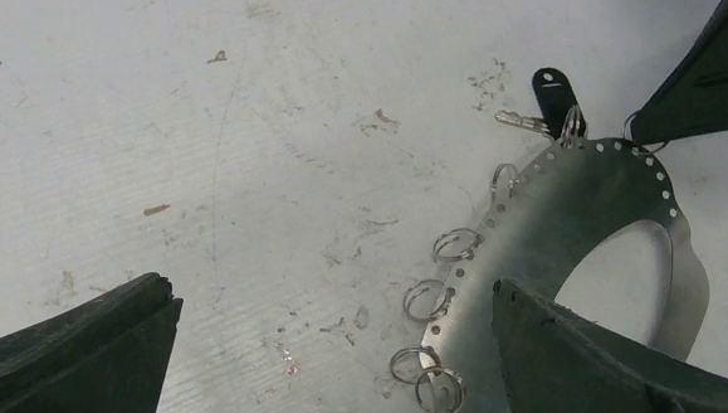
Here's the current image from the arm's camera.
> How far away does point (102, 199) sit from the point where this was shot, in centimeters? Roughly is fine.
Around 26 cm
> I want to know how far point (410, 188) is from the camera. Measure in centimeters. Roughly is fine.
Around 28 cm
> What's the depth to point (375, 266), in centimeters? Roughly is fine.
Around 27 cm
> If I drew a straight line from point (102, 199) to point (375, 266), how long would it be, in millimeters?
Around 137 mm
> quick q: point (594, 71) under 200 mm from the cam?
No
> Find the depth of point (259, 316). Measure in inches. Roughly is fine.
Around 10 in
